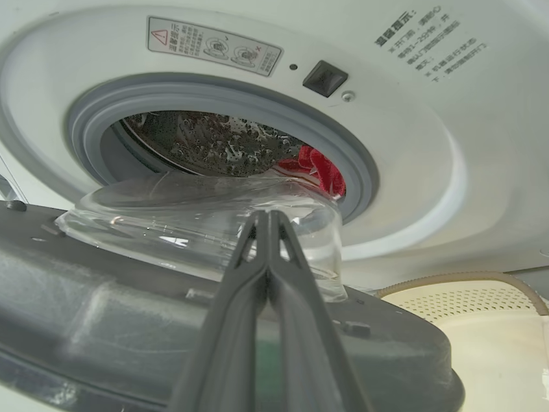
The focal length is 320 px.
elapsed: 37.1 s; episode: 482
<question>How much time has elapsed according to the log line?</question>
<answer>37.1 s</answer>
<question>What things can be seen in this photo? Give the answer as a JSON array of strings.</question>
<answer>["front-loading washing machine", "open round door", "rubber door seal", "metal drum", "cloth item", "warning label", "printed text", "latch socket", "basket", "gripper fingers"]</answer>
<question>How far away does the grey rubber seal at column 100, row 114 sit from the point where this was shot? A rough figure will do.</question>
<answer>26 centimetres</answer>
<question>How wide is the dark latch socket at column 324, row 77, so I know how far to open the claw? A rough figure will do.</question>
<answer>2 centimetres</answer>
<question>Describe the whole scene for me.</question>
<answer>A gripper is held in front of a front-loading washing machine whose round door is open. Some fabric is visible inside the drum, and there is a label and printed text around the opening. Part of a cream basket with small holes shows at the lower right.</answer>
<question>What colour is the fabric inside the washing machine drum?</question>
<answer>The fabric is red.</answer>
